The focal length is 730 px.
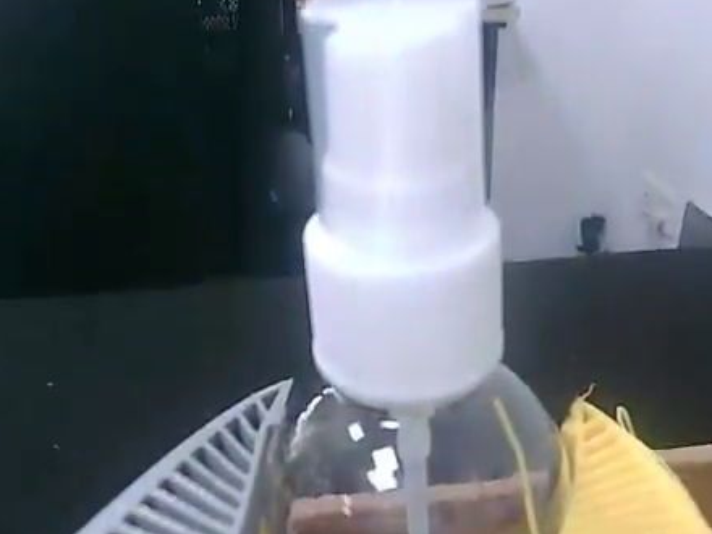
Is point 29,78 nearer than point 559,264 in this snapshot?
No

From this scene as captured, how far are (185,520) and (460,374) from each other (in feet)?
0.127

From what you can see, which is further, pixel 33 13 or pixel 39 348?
pixel 33 13

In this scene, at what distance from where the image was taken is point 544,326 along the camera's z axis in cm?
31.6

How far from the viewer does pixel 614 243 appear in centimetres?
173.4

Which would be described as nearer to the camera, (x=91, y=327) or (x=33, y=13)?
(x=91, y=327)

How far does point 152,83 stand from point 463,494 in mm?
475

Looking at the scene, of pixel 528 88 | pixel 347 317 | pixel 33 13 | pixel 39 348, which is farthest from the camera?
pixel 528 88

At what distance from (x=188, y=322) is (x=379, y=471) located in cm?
24.5

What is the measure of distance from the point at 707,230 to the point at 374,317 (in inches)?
53.81

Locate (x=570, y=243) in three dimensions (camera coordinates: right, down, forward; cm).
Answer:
(55.0, -6.0, 186.0)

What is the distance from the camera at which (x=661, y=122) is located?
143.5cm

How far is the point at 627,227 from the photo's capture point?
65.02 inches

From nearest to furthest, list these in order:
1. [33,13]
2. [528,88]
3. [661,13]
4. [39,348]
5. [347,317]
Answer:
[347,317] < [39,348] < [33,13] < [661,13] < [528,88]

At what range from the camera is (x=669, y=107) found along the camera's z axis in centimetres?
139.6

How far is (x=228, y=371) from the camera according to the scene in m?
0.294

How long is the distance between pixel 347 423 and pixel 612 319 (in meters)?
0.248

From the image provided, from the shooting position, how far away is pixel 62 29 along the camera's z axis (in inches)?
18.76

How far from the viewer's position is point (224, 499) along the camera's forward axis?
9.8 centimetres

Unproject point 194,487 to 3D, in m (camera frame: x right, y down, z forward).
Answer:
(-0.021, 0.029, 0.097)

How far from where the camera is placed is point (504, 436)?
0.319ft

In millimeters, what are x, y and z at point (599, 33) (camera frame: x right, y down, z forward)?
(539, -517, 1602)
